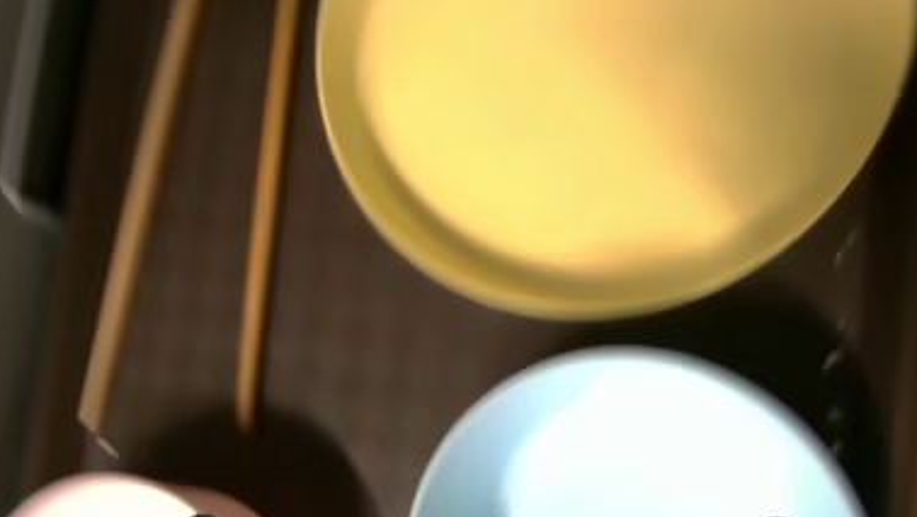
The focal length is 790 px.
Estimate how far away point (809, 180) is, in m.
0.23
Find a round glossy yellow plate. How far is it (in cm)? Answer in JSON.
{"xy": [614, 37], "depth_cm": 25.8}
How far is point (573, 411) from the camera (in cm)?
23.7
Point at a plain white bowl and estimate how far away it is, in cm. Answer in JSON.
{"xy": [95, 515], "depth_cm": 26.3}
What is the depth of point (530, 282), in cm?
25.5
